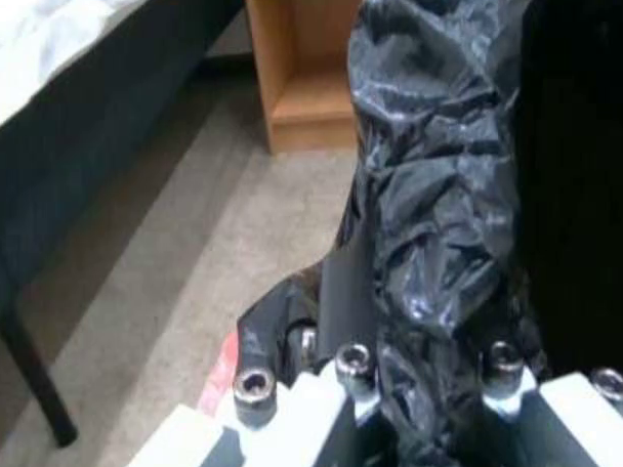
Between the spot at (202, 129) and the spot at (309, 236), which is at greater depth? Answer in a sentence.
Answer:
As for the spot at (202, 129) and the spot at (309, 236), the farther away is the spot at (202, 129).
Let me know the depth of the spot at (154, 221). Answer in a sentence.
Answer:
The estimated depth of the spot at (154, 221) from the camera is 99.0 centimeters.
Tell me which of the spot at (444, 180) and the spot at (57, 358) sits nearer to the lens. Answer in a sentence.
Answer:
Depth-wise, of the spot at (444, 180) and the spot at (57, 358), the nearer is the spot at (444, 180).
how far away is the spot at (458, 113) from the camera in this shot
Answer in a sentence.
Answer:
Looking through the camera, the spot at (458, 113) is about 10.6 centimeters away.
What's the spatial distance between the spot at (57, 358) and the spot at (458, 113)? Answer in a sentence.
Answer:
The distance of the spot at (57, 358) from the spot at (458, 113) is about 79.7 centimeters.
The spot at (151, 391): less than 40 centimeters from camera?
Answer:
No.
What's the distance between the spot at (154, 221) and the spot at (202, 129)? Answer in a sentence.
Answer:
The distance from the spot at (154, 221) to the spot at (202, 129) is 29.8 centimeters.
How long would a straight line from the spot at (151, 391) to the spot at (444, 180) be? Answer in a sentence.
Answer:
The direct distance between the spot at (151, 391) and the spot at (444, 180) works out to 66.8 centimeters.
